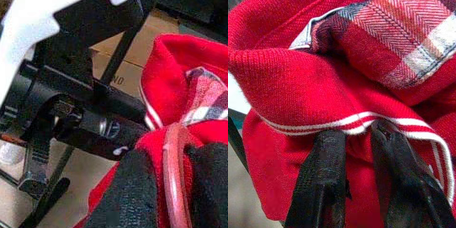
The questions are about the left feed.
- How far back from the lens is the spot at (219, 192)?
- Somewhere near 65 mm.
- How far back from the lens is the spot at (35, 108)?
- Somewhere near 157 mm.
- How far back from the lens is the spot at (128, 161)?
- Somewhere near 76 mm.
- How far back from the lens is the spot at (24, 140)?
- Somewhere near 167 mm.
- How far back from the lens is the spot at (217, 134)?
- Somewhere near 120 mm.
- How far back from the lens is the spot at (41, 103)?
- Somewhere near 157 mm.
